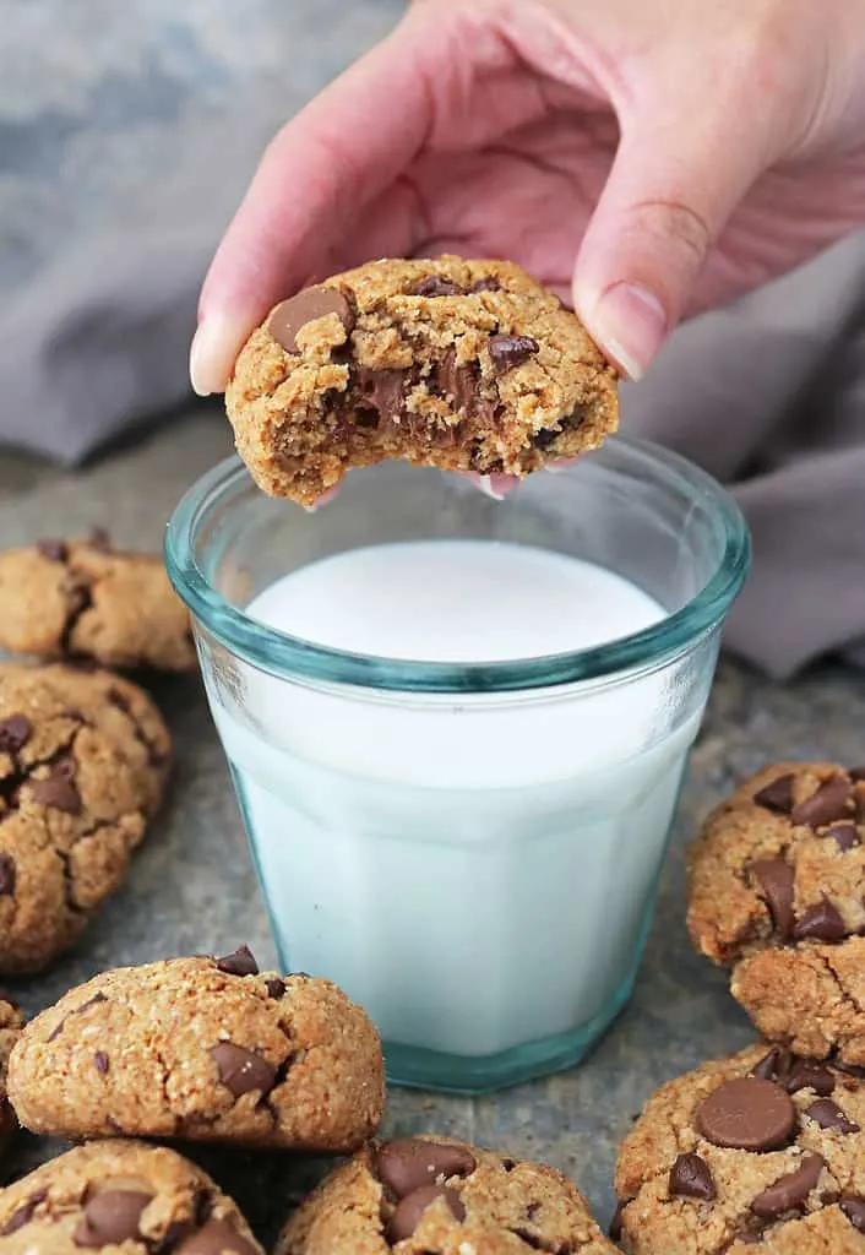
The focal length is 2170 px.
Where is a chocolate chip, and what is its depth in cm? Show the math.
Pixel: (747, 1114)
Opposite edges: (696, 1113), (795, 1115)
Size in pixels = √((795 − 696)² + (1115 − 1113)²) = 99 px
Physical size ≈ 1.5 cm
Distance = focal length × physical size / size in pixels = 2170 × 1.5 / 99 = 32.9 cm
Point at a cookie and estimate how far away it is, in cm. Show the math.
Pixel: (418, 376)
Opposite edges: (226, 396), (603, 362)
Size in pixels = √((603 − 226)² + (396 − 362)²) = 379 px
Physical size ≈ 5.7 cm
Distance = focal length × physical size / size in pixels = 2170 × 5.7 / 379 = 32.6 cm
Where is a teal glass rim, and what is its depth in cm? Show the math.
Pixel: (456, 677)
Opposite edges: (190, 607), (736, 591)
Size in pixels = √((736 − 190)² + (607 − 591)²) = 546 px
Physical size ≈ 8.2 cm
Distance = focal length × physical size / size in pixels = 2170 × 8.2 / 546 = 32.6 cm
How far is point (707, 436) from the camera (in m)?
0.469
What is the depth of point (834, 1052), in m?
0.333
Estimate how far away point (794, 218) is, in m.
0.450
